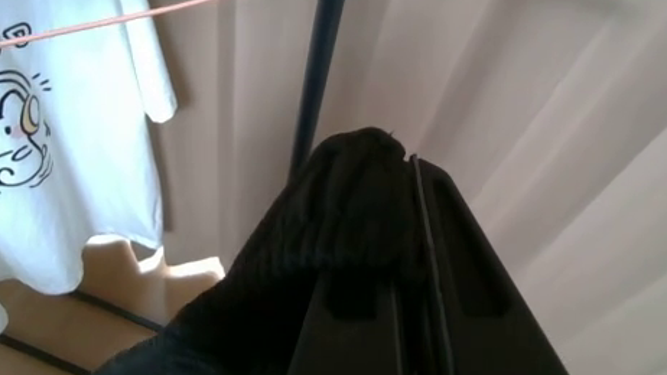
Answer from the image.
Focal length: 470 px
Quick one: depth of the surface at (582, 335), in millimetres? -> 983 millimetres.
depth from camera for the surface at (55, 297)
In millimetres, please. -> 1243 millimetres.
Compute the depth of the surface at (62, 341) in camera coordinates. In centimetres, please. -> 118.2 centimetres.
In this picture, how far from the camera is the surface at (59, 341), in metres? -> 1.180 metres.
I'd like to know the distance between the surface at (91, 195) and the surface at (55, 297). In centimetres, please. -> 50.9 centimetres.
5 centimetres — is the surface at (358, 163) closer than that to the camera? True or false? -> False.
